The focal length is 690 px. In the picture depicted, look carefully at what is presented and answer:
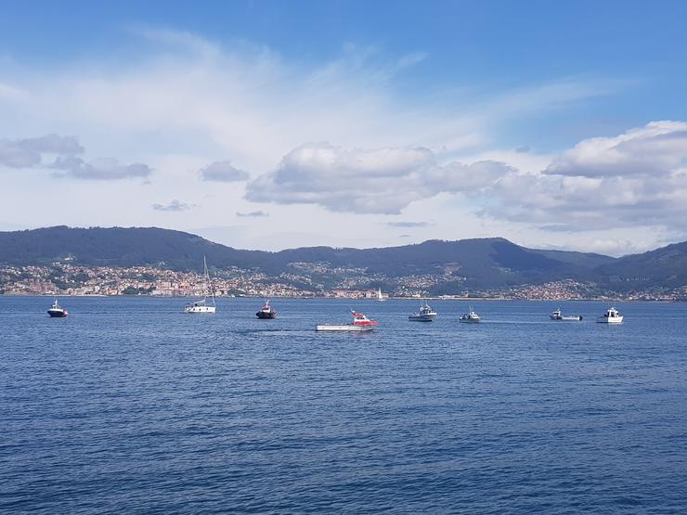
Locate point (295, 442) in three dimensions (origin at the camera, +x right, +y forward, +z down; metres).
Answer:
(-2.96, 42.97, 11.42)

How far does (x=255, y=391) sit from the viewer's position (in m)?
61.8

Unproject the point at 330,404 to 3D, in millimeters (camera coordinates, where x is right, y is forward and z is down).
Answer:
(-1003, 55625, 11741)

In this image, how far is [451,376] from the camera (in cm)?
7238

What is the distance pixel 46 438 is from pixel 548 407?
3635cm

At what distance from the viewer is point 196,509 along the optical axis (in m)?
31.3

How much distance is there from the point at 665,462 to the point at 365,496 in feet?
60.2

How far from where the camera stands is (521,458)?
39.9 metres

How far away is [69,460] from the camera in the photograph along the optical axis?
125 feet

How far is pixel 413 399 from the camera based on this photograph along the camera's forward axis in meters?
57.7

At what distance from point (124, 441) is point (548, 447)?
25789mm

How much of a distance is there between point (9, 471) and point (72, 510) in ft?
23.9

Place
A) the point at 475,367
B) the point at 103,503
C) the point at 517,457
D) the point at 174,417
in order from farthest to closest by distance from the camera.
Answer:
1. the point at 475,367
2. the point at 174,417
3. the point at 517,457
4. the point at 103,503

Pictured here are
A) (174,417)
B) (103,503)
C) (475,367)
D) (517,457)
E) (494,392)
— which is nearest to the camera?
(103,503)

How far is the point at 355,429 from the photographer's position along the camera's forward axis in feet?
152

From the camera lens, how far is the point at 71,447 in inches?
1598

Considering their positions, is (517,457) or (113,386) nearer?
(517,457)

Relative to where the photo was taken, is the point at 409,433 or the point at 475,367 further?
the point at 475,367

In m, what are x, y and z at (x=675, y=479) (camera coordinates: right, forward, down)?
(17.54, 36.72, 11.72)

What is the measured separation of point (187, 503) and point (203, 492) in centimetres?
154

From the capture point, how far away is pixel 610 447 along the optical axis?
42594mm

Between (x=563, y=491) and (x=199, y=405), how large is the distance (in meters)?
29.6

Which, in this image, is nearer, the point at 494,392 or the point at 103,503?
the point at 103,503
